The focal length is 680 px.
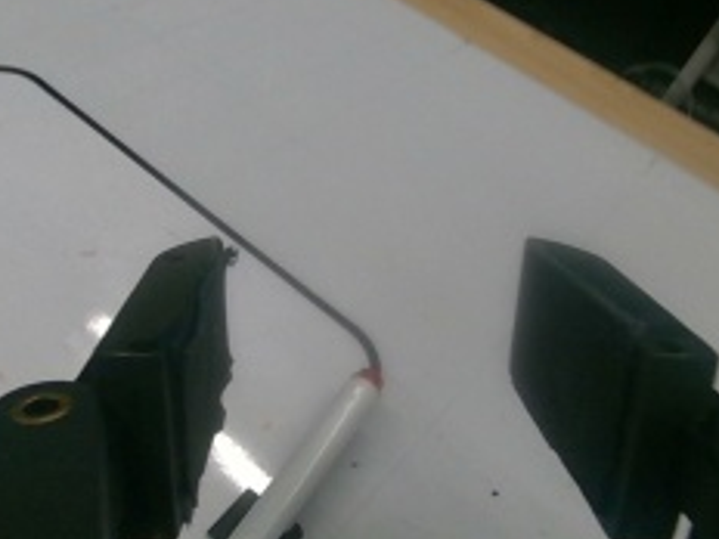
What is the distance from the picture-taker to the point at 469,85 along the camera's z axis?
363 millimetres

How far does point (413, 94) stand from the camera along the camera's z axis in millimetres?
342

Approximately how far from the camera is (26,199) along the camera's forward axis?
22.6 centimetres

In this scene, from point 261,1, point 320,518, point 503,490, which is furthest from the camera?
point 261,1

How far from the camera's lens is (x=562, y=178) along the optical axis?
12.83 inches

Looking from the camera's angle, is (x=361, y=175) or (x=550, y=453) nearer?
(x=550, y=453)

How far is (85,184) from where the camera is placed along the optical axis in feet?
0.78

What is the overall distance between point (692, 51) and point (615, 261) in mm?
1415

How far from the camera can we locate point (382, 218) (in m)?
0.27

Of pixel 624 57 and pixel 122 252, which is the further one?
pixel 624 57

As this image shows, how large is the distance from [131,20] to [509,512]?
27.5 cm

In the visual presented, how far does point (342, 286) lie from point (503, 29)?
28.8 cm

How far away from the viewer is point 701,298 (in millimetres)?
294

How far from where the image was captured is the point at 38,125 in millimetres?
252

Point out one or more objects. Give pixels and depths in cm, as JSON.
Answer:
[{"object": "marker", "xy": [283, 512], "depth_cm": 17.7}]

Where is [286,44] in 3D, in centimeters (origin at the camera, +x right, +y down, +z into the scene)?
(-3.7, -11.4, 34.2)

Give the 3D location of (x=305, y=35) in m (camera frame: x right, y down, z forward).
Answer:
(-0.029, -0.123, 0.352)

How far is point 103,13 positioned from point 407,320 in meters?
0.21
